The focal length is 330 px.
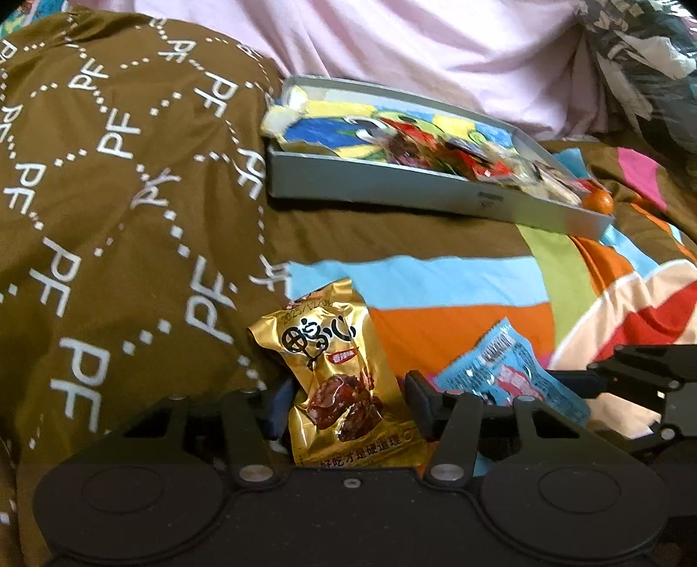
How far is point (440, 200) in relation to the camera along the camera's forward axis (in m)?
0.23

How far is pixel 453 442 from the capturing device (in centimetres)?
7.1

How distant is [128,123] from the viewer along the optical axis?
14.6 cm

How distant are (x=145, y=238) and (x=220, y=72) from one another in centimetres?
15.0

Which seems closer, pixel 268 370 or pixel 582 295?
pixel 268 370

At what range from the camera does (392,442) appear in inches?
5.11

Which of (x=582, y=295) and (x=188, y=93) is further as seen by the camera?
(x=582, y=295)

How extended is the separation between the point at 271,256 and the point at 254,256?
2.7 cm

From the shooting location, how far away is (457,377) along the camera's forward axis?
170 millimetres

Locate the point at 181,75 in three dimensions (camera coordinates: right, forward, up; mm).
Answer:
(-119, 163, 157)

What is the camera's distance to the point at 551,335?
215 mm

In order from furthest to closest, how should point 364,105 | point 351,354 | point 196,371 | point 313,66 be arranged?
point 364,105, point 313,66, point 351,354, point 196,371

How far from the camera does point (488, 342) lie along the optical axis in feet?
0.60

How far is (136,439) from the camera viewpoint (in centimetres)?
6.3

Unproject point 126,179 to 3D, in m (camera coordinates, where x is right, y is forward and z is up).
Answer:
(-0.130, 0.145, 0.070)

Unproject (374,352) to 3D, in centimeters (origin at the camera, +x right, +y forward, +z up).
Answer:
(1.0, 14.3, -2.3)

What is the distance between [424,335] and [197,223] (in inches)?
5.22

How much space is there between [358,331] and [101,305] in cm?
11.2

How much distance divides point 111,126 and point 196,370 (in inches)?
6.49

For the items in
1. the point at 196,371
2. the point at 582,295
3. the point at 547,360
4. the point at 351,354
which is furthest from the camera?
the point at 582,295

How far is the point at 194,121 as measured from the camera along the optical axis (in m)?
0.16

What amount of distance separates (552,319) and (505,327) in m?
0.07
